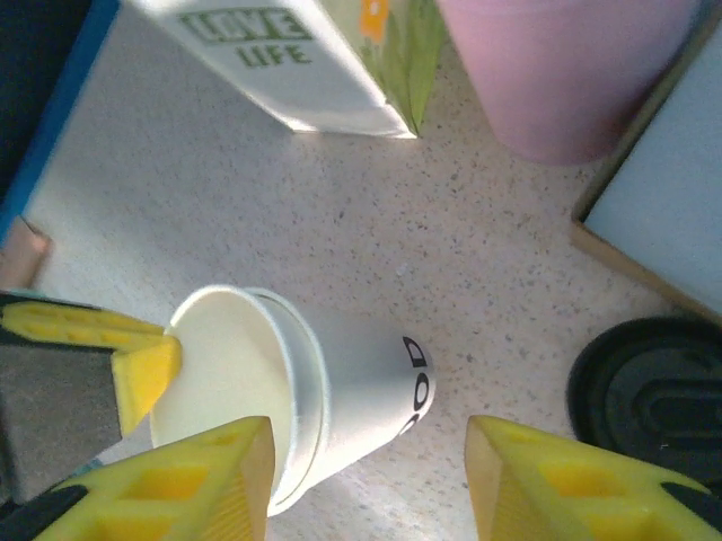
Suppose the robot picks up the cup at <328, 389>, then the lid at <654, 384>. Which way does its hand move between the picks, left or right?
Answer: right
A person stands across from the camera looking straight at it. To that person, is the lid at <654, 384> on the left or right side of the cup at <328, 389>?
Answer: left
